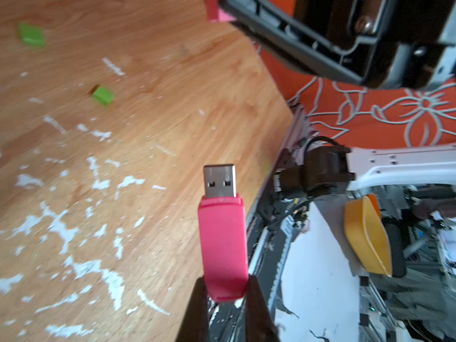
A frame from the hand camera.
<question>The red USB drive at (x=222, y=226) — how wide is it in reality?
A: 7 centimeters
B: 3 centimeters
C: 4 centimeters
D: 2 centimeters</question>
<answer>D</answer>
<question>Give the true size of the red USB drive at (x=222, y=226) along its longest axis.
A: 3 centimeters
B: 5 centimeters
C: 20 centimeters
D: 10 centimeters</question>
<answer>B</answer>
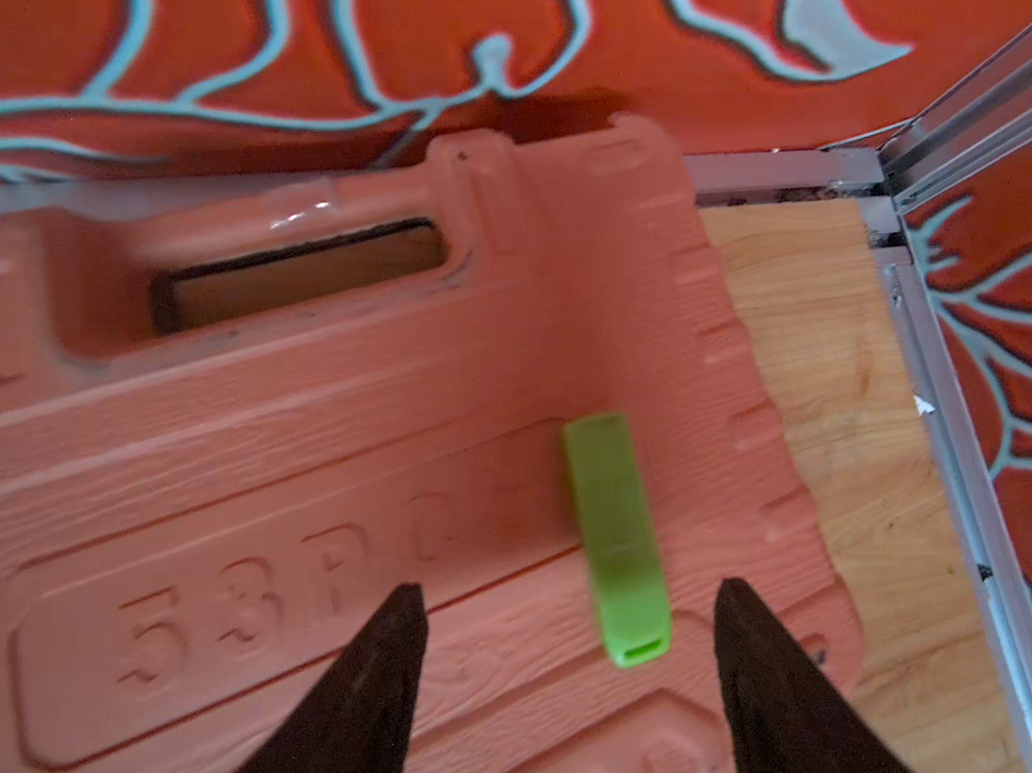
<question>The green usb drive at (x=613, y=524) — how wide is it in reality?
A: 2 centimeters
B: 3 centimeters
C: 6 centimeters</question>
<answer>A</answer>
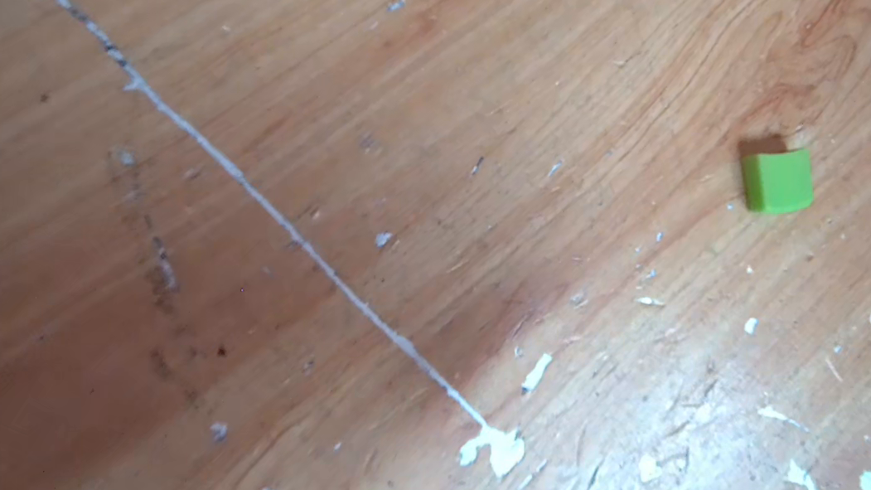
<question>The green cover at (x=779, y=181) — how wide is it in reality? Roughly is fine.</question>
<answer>2 centimeters.</answer>
